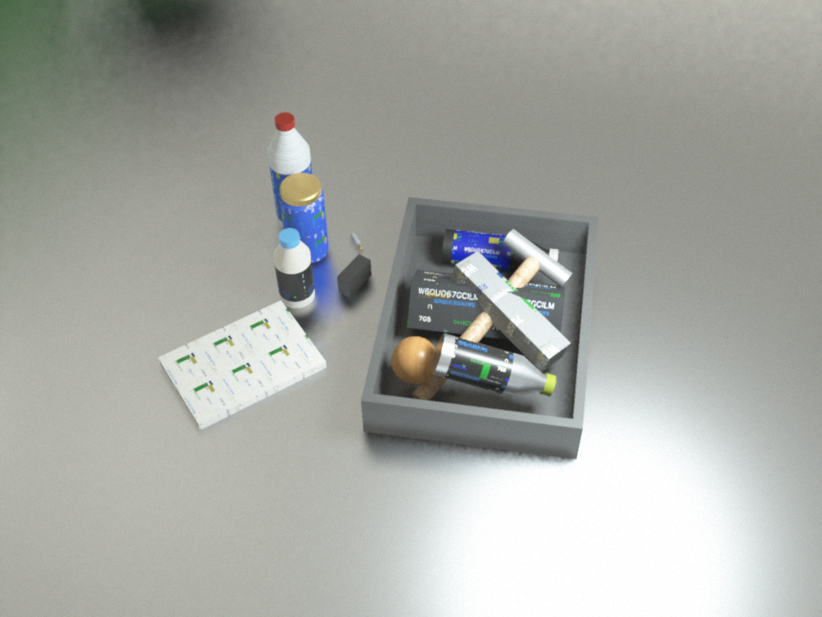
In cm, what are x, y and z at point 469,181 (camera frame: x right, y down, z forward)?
(9.9, -21.6, 187.0)

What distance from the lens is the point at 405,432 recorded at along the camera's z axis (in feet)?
5.014

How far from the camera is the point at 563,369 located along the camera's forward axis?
5.269 ft

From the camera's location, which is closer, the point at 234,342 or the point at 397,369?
the point at 397,369

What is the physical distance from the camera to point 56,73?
207.5 centimetres

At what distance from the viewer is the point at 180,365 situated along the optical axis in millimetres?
1604

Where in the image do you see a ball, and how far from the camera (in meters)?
[413, 360], 1.510 meters

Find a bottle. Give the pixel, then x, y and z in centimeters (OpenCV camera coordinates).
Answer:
(489, 368), at (10.5, 8.0, 147.4)

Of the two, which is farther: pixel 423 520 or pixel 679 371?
pixel 679 371

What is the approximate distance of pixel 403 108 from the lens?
1998 mm

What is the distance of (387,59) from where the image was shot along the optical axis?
2091 mm

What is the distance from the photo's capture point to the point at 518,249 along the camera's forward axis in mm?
1622

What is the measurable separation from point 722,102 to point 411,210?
671mm

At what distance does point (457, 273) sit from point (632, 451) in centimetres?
35.4

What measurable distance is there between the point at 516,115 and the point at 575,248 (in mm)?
352

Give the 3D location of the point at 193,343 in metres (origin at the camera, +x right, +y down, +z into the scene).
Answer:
(-0.323, 0.052, 1.630)

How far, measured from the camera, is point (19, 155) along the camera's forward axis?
1926 millimetres

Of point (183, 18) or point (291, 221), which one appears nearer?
point (291, 221)

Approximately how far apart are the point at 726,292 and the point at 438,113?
0.617m
